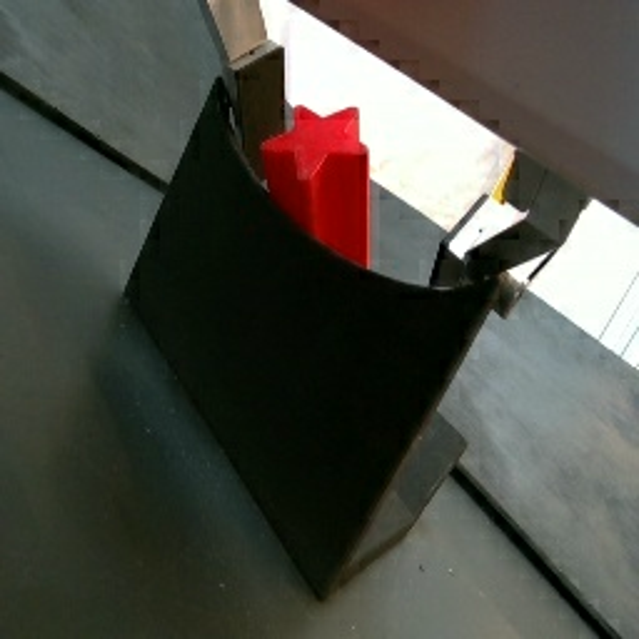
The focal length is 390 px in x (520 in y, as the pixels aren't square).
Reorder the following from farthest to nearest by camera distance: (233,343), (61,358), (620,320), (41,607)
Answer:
1. (620,320)
2. (233,343)
3. (61,358)
4. (41,607)

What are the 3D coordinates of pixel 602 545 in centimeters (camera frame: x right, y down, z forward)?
(20.1, 11.6, 26.7)

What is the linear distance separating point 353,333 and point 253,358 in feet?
0.112

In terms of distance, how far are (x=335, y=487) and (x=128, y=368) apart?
0.070 meters

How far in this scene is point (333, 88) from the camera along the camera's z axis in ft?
2.190

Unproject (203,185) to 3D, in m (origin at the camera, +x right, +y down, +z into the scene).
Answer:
(-0.040, -0.038, 0.144)

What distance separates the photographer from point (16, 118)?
0.244 metres

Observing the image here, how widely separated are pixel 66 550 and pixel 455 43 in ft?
0.315

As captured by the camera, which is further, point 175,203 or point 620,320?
point 620,320

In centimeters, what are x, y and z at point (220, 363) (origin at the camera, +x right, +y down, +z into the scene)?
(-3.0, 1.0, 12.9)

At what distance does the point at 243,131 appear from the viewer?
14.3cm

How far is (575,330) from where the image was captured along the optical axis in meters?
0.380

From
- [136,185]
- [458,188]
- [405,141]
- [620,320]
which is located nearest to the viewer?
[136,185]

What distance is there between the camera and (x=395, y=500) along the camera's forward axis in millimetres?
163

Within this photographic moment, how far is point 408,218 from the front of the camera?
0.474 m

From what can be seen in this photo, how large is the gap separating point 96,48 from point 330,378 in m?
0.344

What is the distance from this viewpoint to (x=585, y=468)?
0.298 meters

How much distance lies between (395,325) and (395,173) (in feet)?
1.705

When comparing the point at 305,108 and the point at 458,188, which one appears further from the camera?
the point at 458,188

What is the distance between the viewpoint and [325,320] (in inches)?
4.40

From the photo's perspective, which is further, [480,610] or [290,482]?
[480,610]

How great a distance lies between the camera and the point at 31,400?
0.087m

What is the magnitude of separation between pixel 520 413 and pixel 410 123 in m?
0.384
